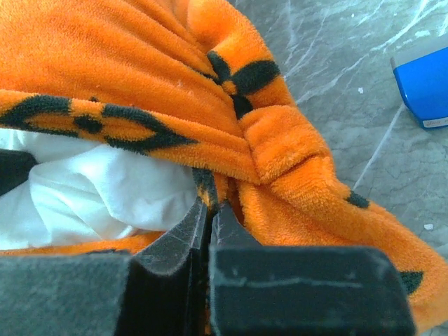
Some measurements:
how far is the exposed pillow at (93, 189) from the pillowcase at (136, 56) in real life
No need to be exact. Roughly 7 centimetres in a straight line.
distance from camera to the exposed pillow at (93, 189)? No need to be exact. The depth is 14 centimetres.
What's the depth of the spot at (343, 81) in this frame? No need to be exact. Roughly 24 centimetres from the viewpoint.
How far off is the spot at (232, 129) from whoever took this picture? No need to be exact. The camera is 15 centimetres from the spot at (232, 129).
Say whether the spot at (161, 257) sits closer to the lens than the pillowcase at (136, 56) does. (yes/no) yes
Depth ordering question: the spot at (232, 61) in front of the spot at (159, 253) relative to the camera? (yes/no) no
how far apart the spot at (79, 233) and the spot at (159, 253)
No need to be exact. Just about 9 centimetres.
